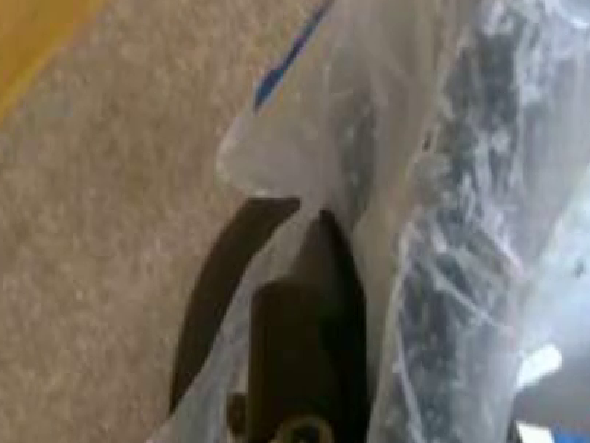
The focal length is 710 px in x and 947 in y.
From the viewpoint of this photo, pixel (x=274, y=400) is 4.4 in away.
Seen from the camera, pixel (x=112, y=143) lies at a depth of 15.7 in.
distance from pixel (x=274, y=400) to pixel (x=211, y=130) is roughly 12.0 in
